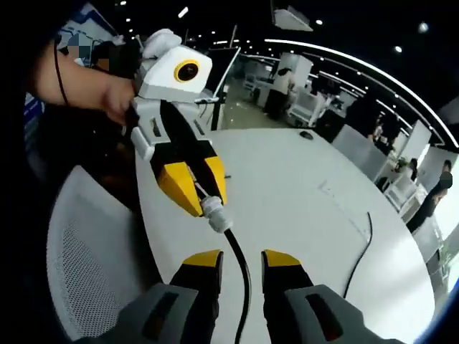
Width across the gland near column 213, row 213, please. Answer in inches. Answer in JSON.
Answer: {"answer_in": 0.6}
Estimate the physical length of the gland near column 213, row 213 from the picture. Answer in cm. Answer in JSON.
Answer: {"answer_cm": 3.1}
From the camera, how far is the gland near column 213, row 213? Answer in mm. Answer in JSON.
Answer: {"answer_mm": 117}
